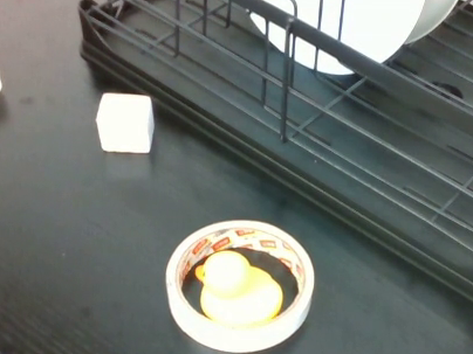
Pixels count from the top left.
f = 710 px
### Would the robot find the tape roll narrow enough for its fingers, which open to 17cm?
Yes.

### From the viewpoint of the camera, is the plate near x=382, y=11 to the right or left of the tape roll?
Right.

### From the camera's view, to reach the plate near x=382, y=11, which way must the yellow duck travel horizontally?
Right.

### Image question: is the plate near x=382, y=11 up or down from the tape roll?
Up.

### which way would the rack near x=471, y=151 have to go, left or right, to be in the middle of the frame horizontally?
Left.

